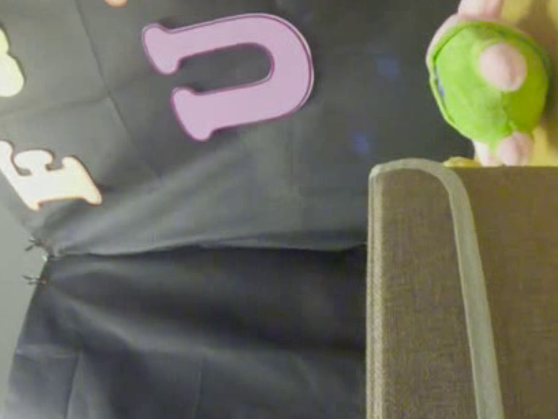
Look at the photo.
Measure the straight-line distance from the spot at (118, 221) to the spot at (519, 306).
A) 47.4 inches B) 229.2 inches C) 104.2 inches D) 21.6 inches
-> A
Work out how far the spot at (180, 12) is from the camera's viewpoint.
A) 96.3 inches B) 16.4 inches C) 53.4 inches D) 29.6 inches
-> D
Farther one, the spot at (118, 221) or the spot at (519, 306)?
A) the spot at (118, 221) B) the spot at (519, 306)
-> A
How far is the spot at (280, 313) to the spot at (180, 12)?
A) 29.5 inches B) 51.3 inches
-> A
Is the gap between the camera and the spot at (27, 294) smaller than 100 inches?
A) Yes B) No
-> A
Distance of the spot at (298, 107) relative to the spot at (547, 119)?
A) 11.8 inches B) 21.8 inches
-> B
